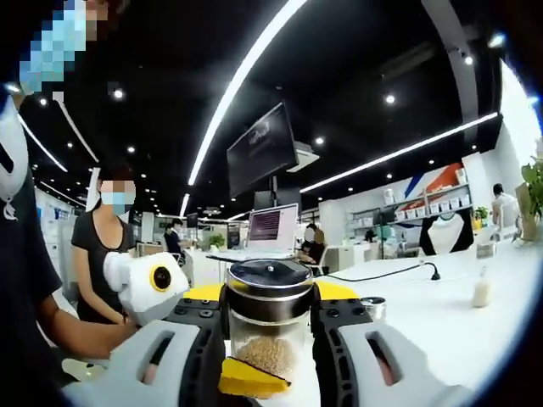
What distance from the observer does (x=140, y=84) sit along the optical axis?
5.410 ft

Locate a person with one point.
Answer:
(97, 245)

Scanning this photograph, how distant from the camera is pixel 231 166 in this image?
115.4cm

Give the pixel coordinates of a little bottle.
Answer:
[481,292]

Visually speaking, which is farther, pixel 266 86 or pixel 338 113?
pixel 338 113

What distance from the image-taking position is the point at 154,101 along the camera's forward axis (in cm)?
207.2

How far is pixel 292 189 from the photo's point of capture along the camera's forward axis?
2.226 meters

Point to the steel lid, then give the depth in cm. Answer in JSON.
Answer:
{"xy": [270, 285], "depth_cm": 7.9}

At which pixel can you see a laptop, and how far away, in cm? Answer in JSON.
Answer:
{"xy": [270, 228], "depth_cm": 92.2}

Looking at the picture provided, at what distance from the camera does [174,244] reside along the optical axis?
319.8cm

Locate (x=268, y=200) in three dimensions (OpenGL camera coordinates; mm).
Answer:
(-14, 29, -2115)

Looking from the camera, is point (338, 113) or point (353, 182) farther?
point (353, 182)

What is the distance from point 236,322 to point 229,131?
3440mm

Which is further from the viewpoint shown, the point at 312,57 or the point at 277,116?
the point at 312,57

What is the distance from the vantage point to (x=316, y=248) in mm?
2575

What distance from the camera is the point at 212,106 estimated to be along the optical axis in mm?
2416

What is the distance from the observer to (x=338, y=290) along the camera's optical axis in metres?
0.086

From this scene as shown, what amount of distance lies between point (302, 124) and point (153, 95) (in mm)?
2609

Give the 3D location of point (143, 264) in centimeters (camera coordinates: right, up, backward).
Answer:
(-11.3, -5.5, -12.5)

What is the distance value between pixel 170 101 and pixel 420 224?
19.863 feet

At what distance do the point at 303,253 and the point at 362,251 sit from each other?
59.33 inches
